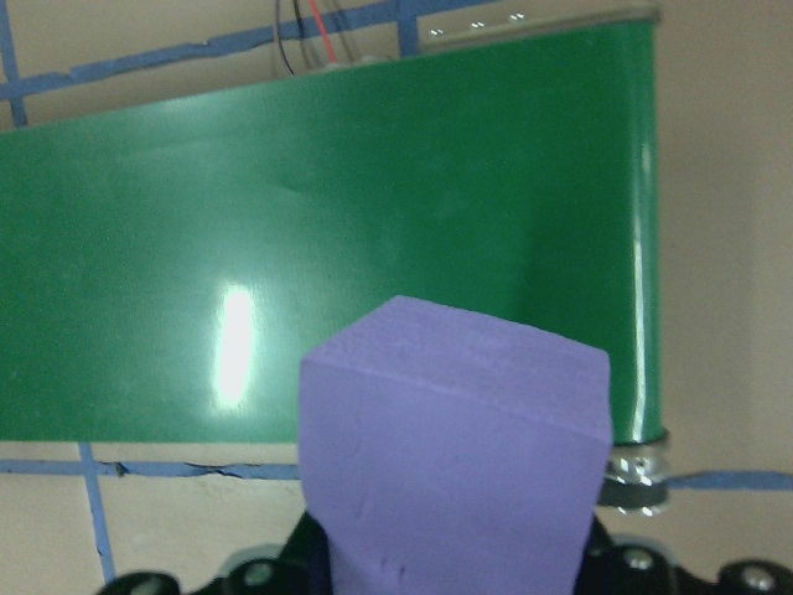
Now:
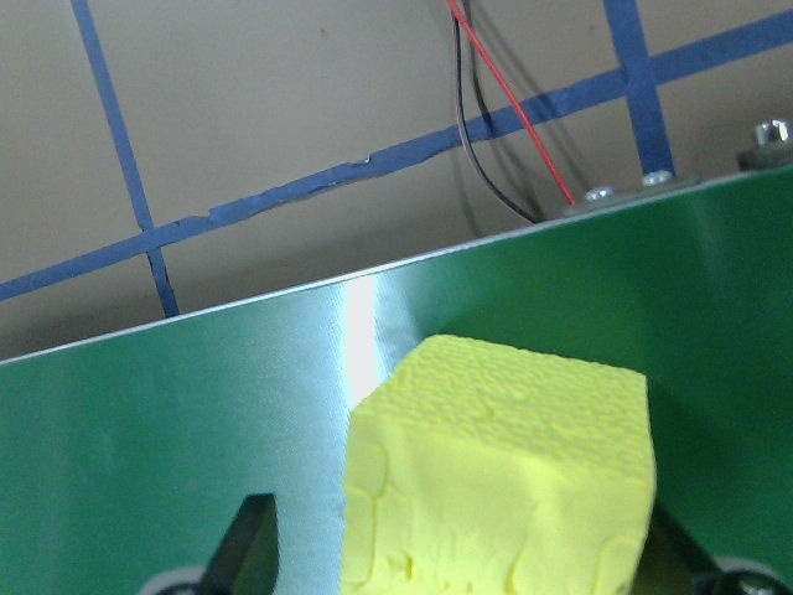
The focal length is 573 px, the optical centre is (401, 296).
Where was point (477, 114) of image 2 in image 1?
[292, 18]
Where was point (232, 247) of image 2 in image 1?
[87, 102]
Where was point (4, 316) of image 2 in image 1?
out of view
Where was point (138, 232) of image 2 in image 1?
[4, 80]
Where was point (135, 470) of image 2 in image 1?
out of view
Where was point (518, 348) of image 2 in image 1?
moved
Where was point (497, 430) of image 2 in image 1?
moved
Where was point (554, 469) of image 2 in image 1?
moved
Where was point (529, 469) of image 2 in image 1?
moved
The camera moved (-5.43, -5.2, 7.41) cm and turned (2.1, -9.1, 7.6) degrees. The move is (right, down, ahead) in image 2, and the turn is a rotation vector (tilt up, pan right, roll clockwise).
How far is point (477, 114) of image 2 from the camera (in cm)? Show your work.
In image 1: (292, 18)
Lens distortion: small
Without the rotation = (292, 18) rotated by (-2.1, 9.1, -7.6) degrees = (352, 59)
Disparity in x = 352 - 477 = -125 px
Pixels from centre = 352 - 401 = -49 px
Depth = (focal length * move right - pixels from centre * move ahead) / disparity = (573 * (-5.43) - (-49) * 7.41) / (-125) = (-3111.39 - (-363.09)) / (-125) = -2748.3 / (-125) = 22.0 cm
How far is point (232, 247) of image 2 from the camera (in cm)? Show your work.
In image 1: (87, 102)
Lens distortion: small
Without the rotation = (87, 102) rotated by (-2.1, 9.1, -7.6) degrees = (180, 172)
Disparity in y = 172 - 247 = -75 px
Pixels from centre = 172 - 296 = -124 px
Depth = (focal length * move down - pixels from centre * move ahead) / disparity = (573 * (-5.2) - (-124) * 7.41) / (-75) = (-2979.6 - (-918.84)) / (-75) = -2060.76 / (-75) = 27.5 cm
